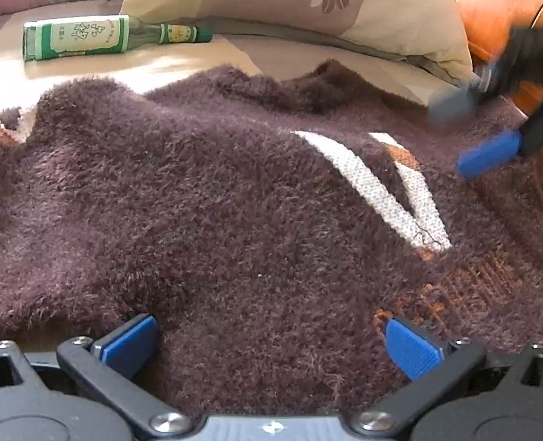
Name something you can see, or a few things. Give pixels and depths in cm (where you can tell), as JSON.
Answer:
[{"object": "fuzzy dark brown sweater", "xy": [201, 210], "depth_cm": 19.0}, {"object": "green glass bottle", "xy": [87, 35]}]

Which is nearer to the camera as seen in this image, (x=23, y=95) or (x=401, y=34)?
(x=23, y=95)

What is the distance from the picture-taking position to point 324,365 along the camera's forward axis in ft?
0.473

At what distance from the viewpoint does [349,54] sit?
50.5 cm

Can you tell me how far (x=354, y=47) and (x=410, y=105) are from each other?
217 millimetres

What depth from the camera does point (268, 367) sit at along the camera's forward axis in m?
0.138

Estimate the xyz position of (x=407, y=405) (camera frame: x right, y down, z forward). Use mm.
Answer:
(28, 38, 63)

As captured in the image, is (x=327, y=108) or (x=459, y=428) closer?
(x=459, y=428)

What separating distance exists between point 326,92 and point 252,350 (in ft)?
0.866

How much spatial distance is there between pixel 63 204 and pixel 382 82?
431 mm

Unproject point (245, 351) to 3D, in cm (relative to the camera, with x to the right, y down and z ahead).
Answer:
(-1.1, 5.5, 14.1)

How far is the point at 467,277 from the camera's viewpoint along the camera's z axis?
0.670ft

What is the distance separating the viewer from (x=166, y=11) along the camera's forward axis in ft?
1.252

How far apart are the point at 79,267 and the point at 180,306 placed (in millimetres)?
51

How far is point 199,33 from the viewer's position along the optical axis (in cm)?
39.7

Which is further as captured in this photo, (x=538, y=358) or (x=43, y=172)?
(x=43, y=172)

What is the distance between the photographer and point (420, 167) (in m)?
0.275

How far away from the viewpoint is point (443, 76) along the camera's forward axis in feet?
1.920
